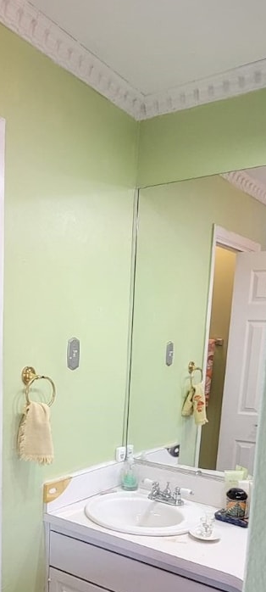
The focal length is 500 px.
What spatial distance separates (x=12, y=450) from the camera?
5.57 feet

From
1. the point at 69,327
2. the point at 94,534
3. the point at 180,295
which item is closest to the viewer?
the point at 94,534

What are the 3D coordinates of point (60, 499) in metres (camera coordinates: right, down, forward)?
(-0.29, 0.82, 1.89)

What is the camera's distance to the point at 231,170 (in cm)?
217

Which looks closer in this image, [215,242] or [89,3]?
[89,3]

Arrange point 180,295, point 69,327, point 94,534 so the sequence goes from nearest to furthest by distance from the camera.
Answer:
point 94,534 → point 69,327 → point 180,295

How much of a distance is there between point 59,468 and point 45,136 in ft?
4.04

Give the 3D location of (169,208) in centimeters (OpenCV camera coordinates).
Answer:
(15, -36, 240)

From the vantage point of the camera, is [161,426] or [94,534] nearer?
[94,534]

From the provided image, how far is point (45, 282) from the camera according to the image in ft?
6.17

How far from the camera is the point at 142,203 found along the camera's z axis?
2.43 m

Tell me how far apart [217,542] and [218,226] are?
1.27 m

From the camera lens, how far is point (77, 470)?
202 centimetres

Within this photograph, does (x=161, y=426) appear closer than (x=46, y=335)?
No

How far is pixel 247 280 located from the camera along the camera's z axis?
209 cm

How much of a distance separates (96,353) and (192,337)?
1.47 ft

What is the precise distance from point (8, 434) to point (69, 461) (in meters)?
0.39

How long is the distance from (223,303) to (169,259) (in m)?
0.37

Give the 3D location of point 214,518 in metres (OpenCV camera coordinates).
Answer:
(0.33, 0.87, 1.88)

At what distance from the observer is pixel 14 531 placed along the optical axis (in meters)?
1.68

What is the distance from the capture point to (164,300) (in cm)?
238

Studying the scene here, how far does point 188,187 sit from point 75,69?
0.63m

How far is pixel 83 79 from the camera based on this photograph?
2.11 metres
